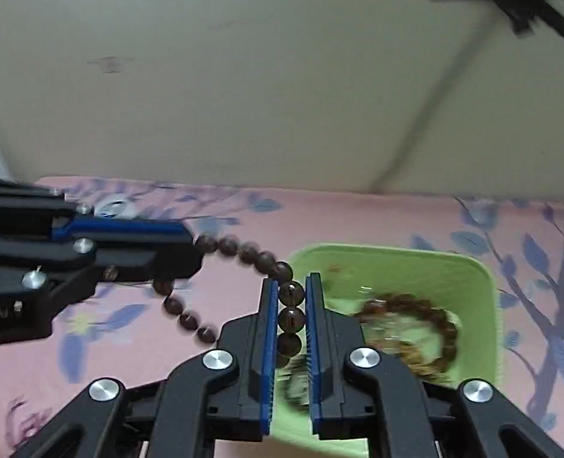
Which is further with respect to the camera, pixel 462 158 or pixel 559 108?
pixel 462 158

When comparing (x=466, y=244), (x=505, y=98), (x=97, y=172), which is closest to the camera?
(x=505, y=98)

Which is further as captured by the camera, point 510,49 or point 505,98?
point 505,98

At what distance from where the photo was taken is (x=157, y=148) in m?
0.529

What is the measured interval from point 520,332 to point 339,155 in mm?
279

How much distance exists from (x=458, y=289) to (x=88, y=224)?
0.894 feet

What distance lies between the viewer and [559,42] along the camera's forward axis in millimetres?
235

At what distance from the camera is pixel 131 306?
0.377 m

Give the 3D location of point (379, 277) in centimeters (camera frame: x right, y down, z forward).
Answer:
(8.5, 4.3, 31.3)

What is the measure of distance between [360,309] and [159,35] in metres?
0.390

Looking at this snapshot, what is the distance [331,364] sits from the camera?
8.3cm

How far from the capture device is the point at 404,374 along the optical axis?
75 mm

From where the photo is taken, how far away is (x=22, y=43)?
1.573 feet

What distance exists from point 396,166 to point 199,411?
0.381m

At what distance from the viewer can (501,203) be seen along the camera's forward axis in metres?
0.371

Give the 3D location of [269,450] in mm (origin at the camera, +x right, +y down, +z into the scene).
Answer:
(-10, 165, 236)

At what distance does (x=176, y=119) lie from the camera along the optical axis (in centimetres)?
47.5

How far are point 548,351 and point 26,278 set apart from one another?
0.346m

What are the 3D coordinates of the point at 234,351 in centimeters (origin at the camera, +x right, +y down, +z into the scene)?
(-1.2, 3.1, 9.0)

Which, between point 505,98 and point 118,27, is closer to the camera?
point 505,98

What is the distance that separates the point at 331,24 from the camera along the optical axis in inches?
12.55

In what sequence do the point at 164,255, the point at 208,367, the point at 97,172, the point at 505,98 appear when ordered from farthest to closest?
the point at 97,172 → the point at 505,98 → the point at 164,255 → the point at 208,367

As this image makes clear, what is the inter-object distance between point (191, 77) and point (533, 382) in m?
0.484
